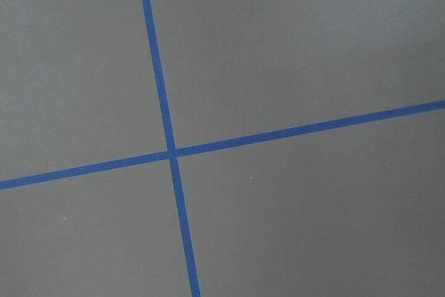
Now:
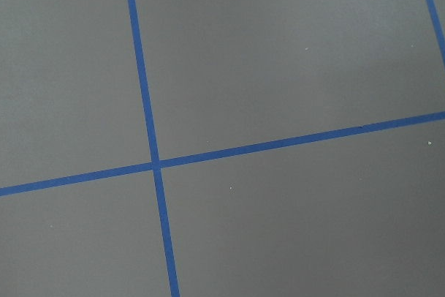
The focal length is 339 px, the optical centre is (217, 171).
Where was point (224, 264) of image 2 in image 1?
[245, 257]
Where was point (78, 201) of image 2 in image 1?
[91, 193]
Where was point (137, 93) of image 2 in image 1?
[150, 78]
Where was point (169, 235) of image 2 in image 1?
[188, 228]
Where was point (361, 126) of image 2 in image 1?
[389, 111]
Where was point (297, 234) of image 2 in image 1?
[321, 225]
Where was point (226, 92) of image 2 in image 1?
[245, 75]
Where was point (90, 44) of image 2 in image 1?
[99, 26]
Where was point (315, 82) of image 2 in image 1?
[340, 63]
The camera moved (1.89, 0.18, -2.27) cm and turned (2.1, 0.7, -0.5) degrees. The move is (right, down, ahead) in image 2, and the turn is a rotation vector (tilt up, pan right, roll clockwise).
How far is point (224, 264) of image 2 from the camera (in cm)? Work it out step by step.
Same point in image 1: (245, 257)
Lens distortion: small
With the camera's turn undone = (245, 257) rotated by (-2.1, -0.7, 0.5) degrees = (240, 270)
Parallax in x = 240 - 224 = 16 px
Pixels from centre = 240 - 217 = 23 px
Depth = (focal length * move right - pixels from centre * move ahead) / parallax = (339 * 1.89 - 23 * (-2.27)) / 16 = (640.71 - (-52.21)) / 16 = 692.92 / 16 = 43.3 cm
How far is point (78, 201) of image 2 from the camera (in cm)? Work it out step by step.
Same point in image 1: (91, 193)
Lens distortion: small
With the camera's turn undone = (91, 193) rotated by (-2.1, -0.7, 0.5) degrees = (86, 205)
Parallax in x = 86 - 78 = 8 px, too small to triangulate
Depth by eye ~ 43.5 cm
